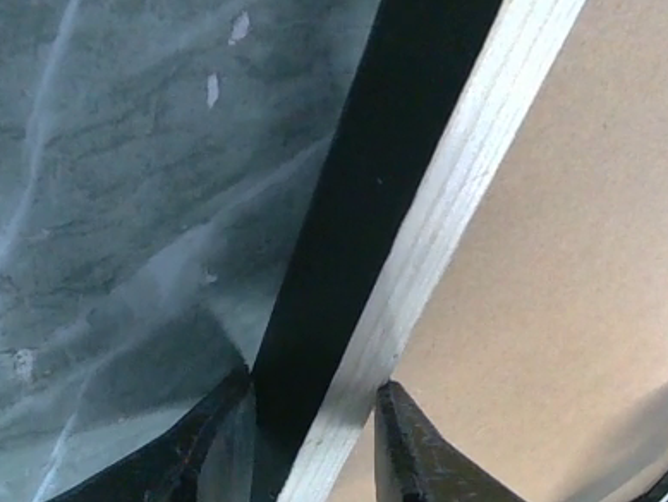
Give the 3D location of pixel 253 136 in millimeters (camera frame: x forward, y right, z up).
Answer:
(110, -12, 17)

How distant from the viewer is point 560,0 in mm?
103

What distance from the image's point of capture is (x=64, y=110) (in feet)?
0.301

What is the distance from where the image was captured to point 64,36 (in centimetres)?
8.6

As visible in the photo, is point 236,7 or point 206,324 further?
point 206,324

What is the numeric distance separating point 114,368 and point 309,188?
4.6 centimetres

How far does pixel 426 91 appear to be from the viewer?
10.6cm

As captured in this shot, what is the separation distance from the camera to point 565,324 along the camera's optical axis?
214 millimetres

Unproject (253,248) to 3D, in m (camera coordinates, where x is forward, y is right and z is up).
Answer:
(0.126, -0.013, 0.000)

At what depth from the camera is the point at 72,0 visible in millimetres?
84

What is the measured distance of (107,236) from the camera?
0.353 ft

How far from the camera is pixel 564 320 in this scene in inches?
8.39

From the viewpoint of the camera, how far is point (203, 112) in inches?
4.05

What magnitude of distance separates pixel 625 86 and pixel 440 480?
0.097 meters

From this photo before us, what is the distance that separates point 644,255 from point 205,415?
0.483 feet

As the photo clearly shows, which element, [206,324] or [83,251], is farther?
[206,324]

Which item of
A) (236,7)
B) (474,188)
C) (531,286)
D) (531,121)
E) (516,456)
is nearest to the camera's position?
(236,7)

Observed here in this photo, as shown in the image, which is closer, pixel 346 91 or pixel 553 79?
pixel 346 91

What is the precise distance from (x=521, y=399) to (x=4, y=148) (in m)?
0.189

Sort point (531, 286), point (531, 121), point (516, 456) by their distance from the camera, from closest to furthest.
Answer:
point (531, 121), point (531, 286), point (516, 456)

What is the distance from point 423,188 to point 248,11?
0.116ft

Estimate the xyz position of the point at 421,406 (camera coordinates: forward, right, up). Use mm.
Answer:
(201, 24, -43)

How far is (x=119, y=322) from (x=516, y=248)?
0.301 ft
